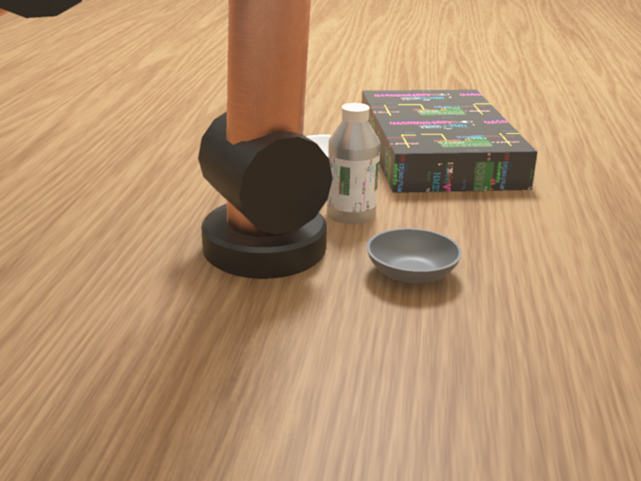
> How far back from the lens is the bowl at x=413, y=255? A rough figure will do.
33 inches
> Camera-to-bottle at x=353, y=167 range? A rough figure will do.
35 inches
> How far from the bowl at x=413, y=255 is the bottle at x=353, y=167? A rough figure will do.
5 inches
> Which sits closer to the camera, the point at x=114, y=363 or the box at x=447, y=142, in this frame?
The point at x=114, y=363
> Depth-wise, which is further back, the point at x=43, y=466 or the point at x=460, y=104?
The point at x=460, y=104
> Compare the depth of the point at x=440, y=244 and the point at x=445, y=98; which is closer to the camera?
The point at x=440, y=244
